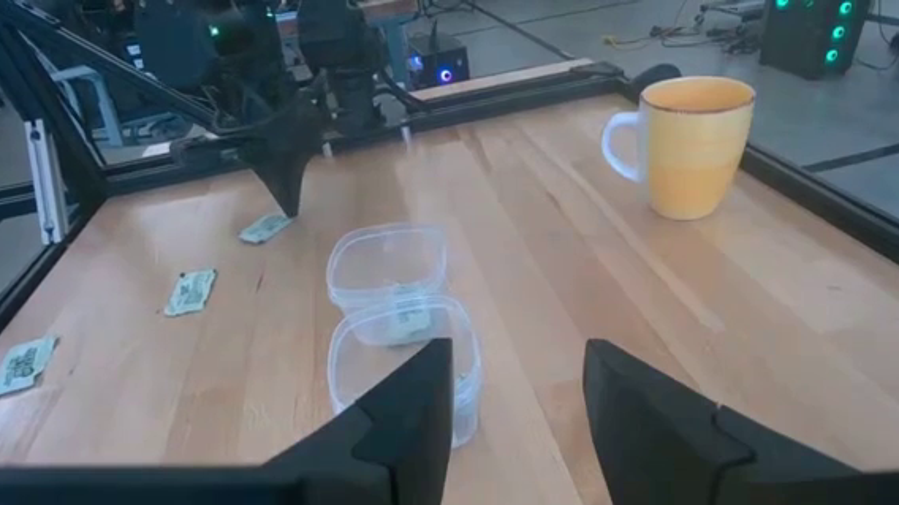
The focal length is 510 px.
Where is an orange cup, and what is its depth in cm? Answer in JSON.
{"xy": [690, 119], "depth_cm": 39.7}
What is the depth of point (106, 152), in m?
0.748
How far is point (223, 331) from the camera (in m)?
0.419
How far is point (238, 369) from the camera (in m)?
0.379
